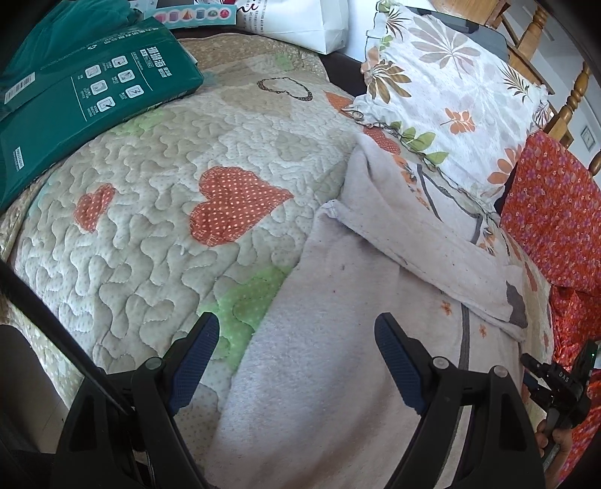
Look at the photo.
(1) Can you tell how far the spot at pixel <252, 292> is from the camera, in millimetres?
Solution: The depth of the spot at pixel <252, 292> is 152 millimetres.
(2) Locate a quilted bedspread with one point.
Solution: <158, 211>
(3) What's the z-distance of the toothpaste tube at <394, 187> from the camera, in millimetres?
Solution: This image doesn't seem to have a toothpaste tube in it.
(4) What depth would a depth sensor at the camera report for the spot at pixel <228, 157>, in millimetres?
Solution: The depth of the spot at pixel <228, 157> is 218 millimetres.
